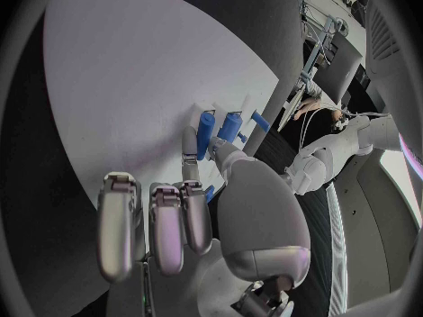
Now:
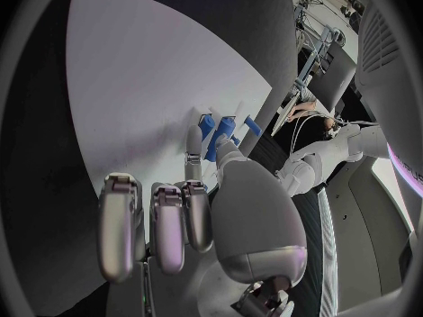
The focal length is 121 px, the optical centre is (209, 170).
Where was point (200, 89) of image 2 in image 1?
[201, 83]
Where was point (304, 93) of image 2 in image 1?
[310, 86]
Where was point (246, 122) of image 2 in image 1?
[253, 117]
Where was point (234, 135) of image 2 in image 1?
[241, 132]
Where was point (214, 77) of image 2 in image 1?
[216, 69]
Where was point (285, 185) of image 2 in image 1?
[296, 182]
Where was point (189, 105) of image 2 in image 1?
[189, 102]
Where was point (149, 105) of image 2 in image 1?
[143, 105]
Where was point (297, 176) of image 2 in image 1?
[308, 172]
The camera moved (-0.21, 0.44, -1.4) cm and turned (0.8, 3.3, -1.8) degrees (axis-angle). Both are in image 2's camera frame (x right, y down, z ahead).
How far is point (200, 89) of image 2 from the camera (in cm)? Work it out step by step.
Match in image 1: (201, 83)
Lens distortion: too large to triangulate
Depth by eye: about 11.5 cm
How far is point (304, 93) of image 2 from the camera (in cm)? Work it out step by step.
Match in image 1: (310, 86)
Lens distortion: too large to triangulate
Depth by eye: about 102.6 cm
